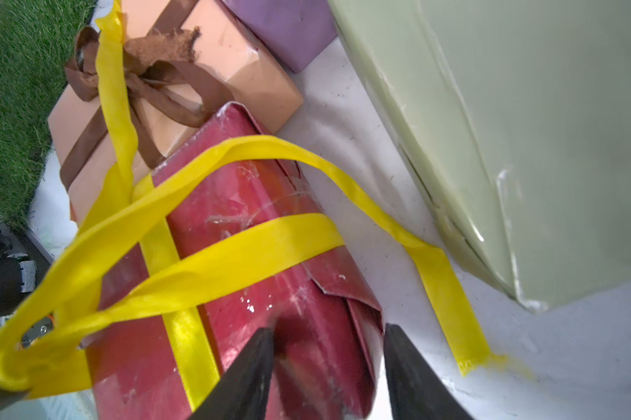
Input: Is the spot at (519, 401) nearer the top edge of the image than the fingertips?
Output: no
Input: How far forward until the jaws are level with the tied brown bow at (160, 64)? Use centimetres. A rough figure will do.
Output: 9 centimetres
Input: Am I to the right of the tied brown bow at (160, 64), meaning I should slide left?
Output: yes
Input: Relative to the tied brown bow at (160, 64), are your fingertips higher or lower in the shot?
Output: lower
